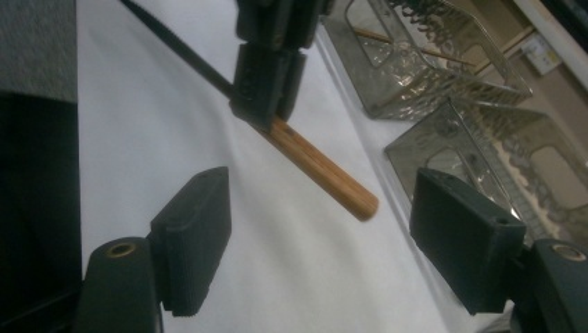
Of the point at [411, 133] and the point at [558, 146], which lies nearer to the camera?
The point at [411, 133] is closer to the camera.
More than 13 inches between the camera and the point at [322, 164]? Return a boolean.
False
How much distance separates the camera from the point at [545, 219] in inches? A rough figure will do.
16 inches or so.
